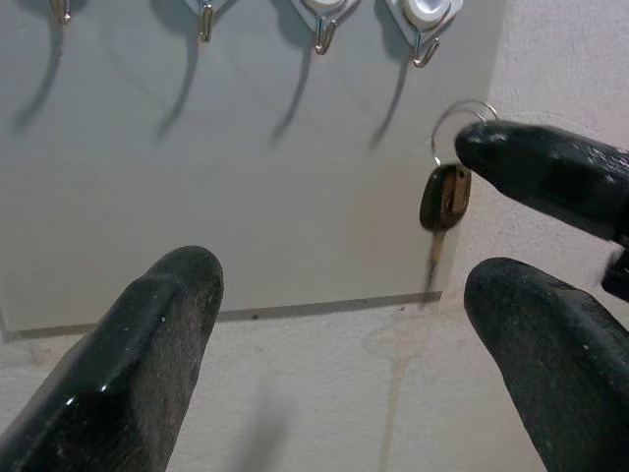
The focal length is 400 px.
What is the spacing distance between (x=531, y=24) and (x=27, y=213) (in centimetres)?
31.1

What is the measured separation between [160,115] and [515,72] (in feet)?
0.722

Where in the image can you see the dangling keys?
(442,200)

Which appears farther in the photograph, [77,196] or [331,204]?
[331,204]

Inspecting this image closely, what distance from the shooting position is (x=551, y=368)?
0.230 ft

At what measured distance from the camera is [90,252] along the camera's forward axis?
22.1 cm

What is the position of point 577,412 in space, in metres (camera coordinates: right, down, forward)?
(0.042, 0.029, 0.064)

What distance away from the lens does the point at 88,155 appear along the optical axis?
0.668ft

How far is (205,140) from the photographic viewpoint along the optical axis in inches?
8.55

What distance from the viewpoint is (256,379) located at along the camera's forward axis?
0.944ft

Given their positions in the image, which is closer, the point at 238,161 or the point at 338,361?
the point at 238,161

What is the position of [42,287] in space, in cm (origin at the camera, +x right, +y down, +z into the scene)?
(-15.3, 3.0, 22.1)

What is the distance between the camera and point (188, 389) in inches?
3.23

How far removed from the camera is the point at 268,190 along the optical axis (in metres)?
0.237

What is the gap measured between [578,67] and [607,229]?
186 millimetres

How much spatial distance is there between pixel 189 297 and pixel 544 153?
13.3 centimetres

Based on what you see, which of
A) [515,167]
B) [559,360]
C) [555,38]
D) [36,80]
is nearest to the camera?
[559,360]

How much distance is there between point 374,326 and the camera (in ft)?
0.993
